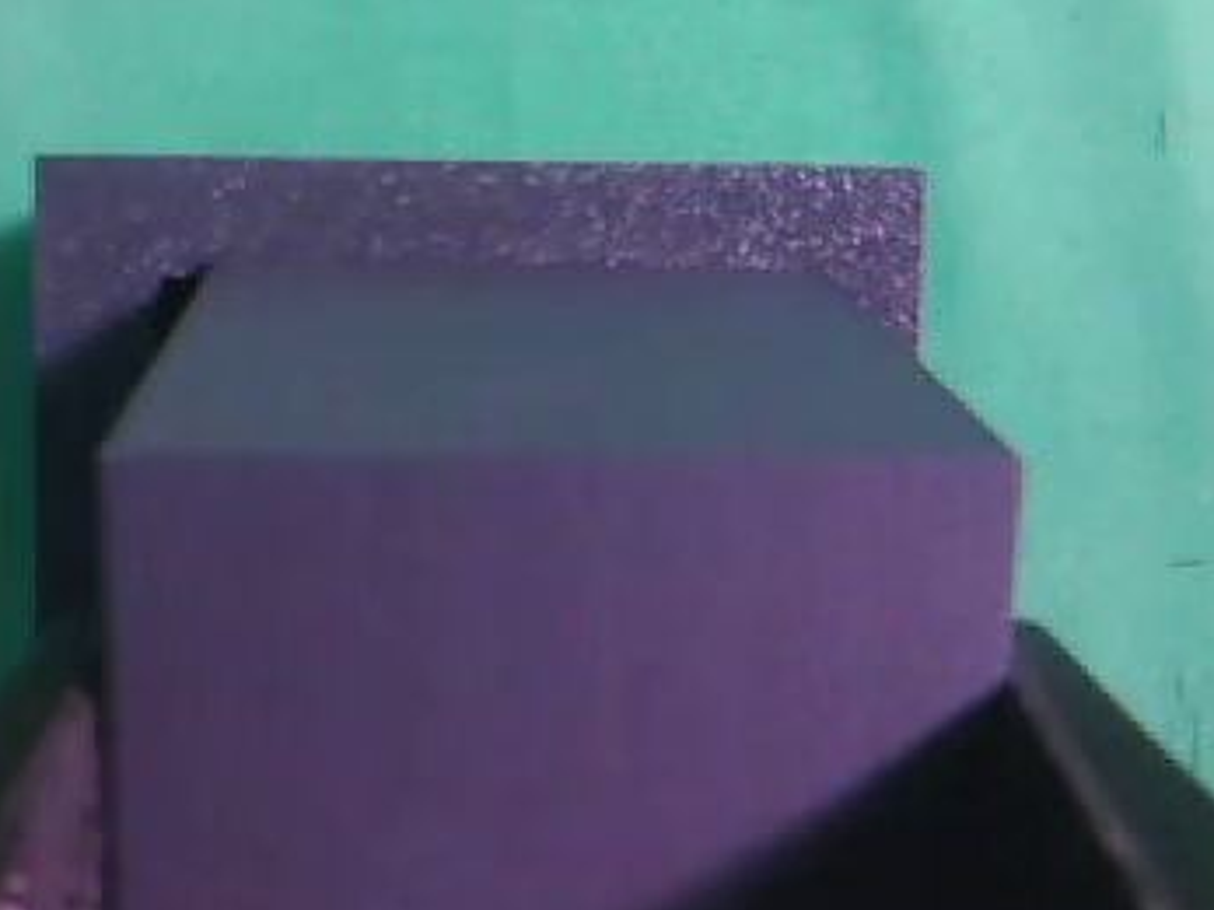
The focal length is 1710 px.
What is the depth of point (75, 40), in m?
0.234
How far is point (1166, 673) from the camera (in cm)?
24.1
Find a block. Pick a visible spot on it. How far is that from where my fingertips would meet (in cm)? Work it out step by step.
Where the fingertips would meet: pixel (540, 625), depth ≈ 12.1 cm
Block: pixel (537, 582), depth ≈ 9.4 cm
Ahead = object depth - fingertip depth = 9.4 - 12.1 = -2.7 cm
Right of the fingertips ≈ 0.0 cm
Down from the fingertips ≈ -0.8 cm
Total distance = √(ahead² + right² + down²) = √((-2.7)² + 0.0² + (-0.8)²) = 2.8 cm
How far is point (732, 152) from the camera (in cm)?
23.6
